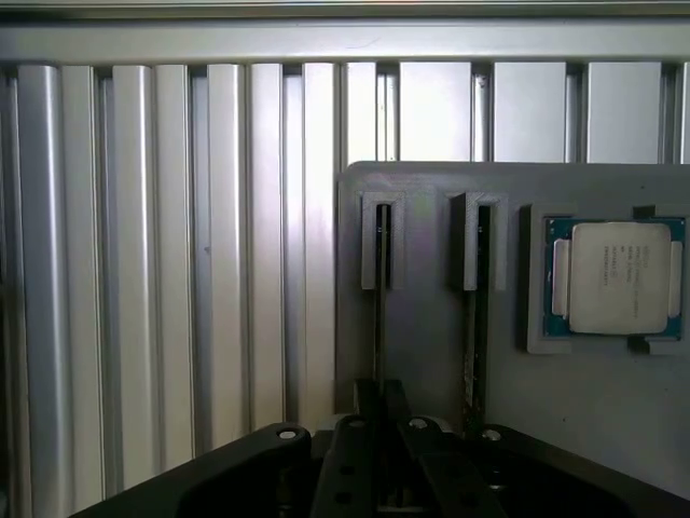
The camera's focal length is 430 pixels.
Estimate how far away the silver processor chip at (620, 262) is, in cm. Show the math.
Physical size ≈ 4.3 cm
Endpoints: (620, 222), (620, 334)
Apparent size = 334 − 222 = 112 px
Depth = focal length × physical size ÷ apparent size = 430 × 4.3 ÷ 112 = 16.5 cm
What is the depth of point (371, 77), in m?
0.175
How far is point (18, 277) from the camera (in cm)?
17.9
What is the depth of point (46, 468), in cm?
18.0
